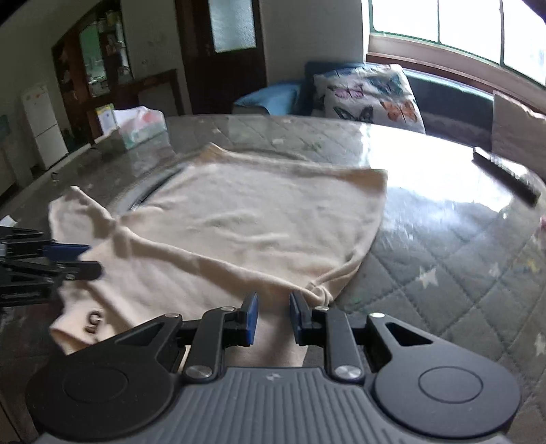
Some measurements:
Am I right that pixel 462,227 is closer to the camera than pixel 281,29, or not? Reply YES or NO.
YES
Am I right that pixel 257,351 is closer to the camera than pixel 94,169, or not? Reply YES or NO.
YES
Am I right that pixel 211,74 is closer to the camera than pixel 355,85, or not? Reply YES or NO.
NO
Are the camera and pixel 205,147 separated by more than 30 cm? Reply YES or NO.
YES
